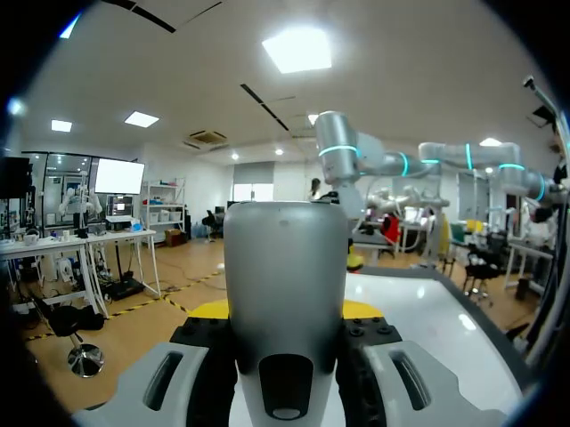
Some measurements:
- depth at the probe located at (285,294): 6.8 centimetres
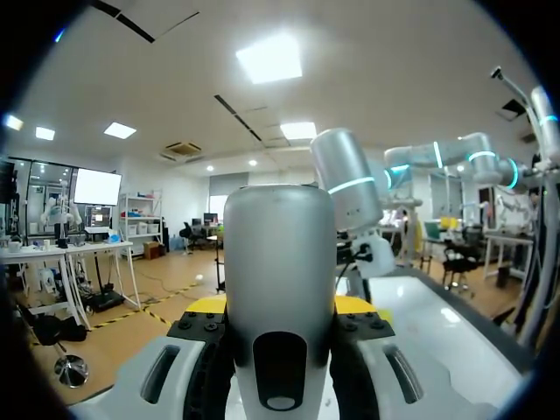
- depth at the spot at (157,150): 349.1 centimetres
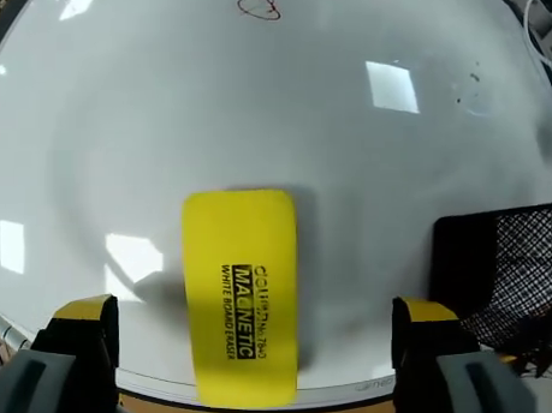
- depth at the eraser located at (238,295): 10.3 centimetres
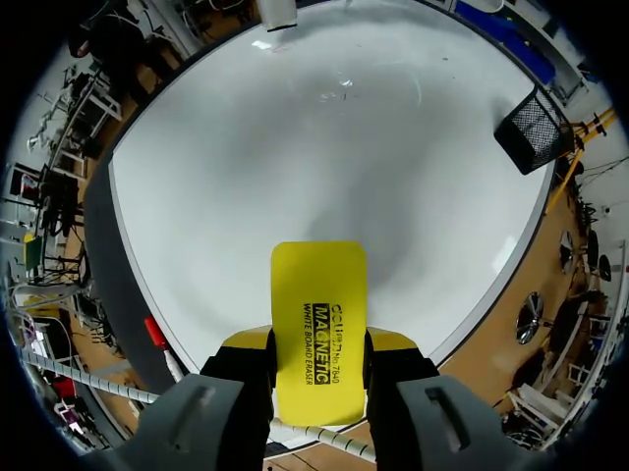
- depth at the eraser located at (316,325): 10.5 centimetres
